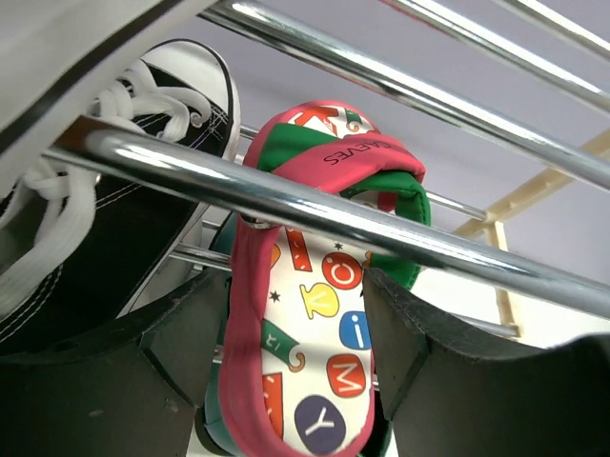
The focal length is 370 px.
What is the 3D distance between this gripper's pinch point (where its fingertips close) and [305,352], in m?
0.063

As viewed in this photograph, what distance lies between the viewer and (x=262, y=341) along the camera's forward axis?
18.8cm

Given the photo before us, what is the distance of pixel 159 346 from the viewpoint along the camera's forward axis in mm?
83

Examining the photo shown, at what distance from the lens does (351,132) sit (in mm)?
277

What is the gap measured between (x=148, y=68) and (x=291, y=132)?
0.094m

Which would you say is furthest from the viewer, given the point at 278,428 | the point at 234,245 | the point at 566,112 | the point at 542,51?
the point at 566,112

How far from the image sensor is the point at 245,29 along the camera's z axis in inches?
4.64

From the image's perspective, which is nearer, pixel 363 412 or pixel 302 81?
pixel 363 412

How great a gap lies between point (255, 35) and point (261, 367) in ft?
0.473

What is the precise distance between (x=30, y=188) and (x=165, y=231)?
65mm

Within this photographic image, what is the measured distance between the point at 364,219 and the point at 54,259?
121mm

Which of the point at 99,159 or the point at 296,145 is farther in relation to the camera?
the point at 296,145

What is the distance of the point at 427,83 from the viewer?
0.436 feet

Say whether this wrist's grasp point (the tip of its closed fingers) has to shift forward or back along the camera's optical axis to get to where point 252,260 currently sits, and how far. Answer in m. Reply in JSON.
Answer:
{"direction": "forward", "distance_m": 0.058}

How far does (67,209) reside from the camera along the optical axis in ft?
0.449

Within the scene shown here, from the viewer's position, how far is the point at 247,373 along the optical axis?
182mm

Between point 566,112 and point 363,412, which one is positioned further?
point 566,112

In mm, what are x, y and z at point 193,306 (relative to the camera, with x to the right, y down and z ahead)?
(-33, 21, 108)

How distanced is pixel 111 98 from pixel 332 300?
0.154 m

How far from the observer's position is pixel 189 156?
75 mm

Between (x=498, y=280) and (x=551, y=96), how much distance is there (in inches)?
14.95

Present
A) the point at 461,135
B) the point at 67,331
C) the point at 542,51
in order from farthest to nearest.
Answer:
the point at 461,135 > the point at 542,51 > the point at 67,331

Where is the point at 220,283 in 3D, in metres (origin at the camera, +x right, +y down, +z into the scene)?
(-0.033, 0.019, 0.141)

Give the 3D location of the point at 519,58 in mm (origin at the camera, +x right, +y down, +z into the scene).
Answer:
(98, -81, 170)

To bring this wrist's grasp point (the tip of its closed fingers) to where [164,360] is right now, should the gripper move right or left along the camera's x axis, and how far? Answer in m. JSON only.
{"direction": "left", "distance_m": 0.028}

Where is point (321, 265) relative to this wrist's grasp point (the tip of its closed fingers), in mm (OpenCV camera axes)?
(14, 2, 74)

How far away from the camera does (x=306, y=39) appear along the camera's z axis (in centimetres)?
12.2
